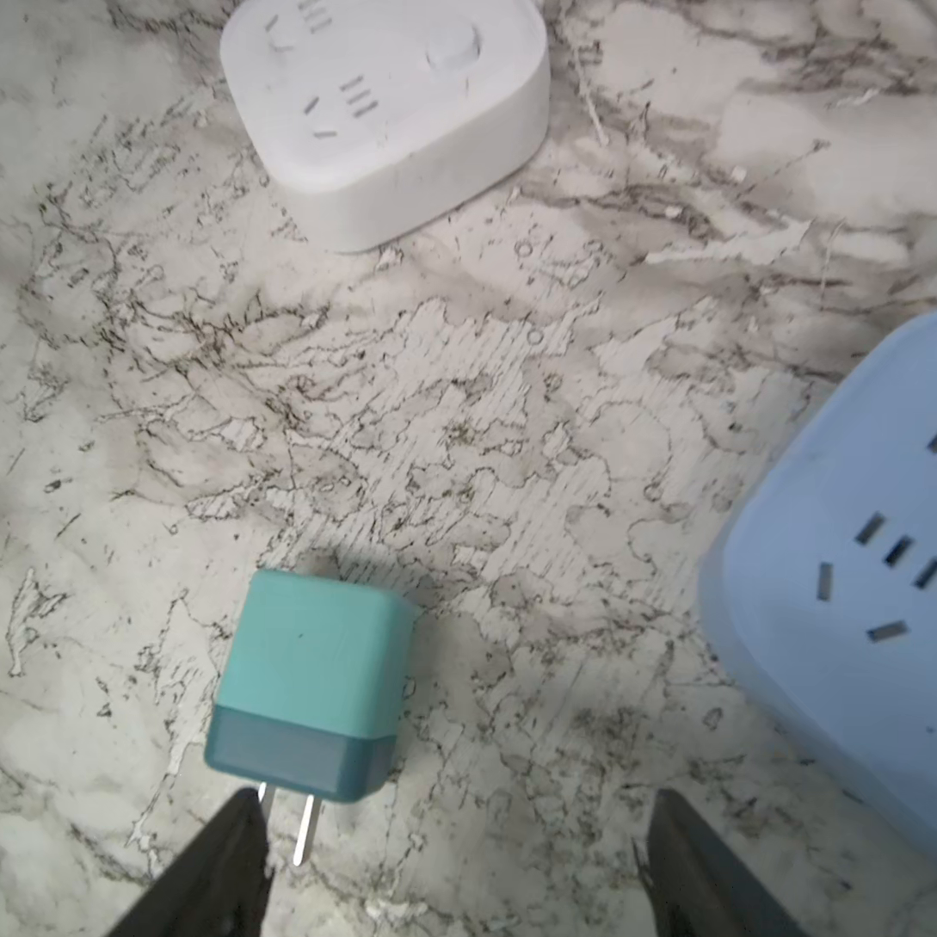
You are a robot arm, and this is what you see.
Question for the scene: gripper goes 4 inches ahead in its facing direction — is the white square socket block at column 391, row 98 still beyond it? (yes/no)
Yes.
Question for the scene: gripper goes 3 inches ahead in its facing direction — is the teal plug still beyond it? (yes/no)
No.
To center the gripper on the white square socket block at column 391, row 98, go left or right?
left
To center the gripper's aim on the white square socket block at column 391, row 98, which vertical direction in the camera picture?
up
left or right for the teal plug
left
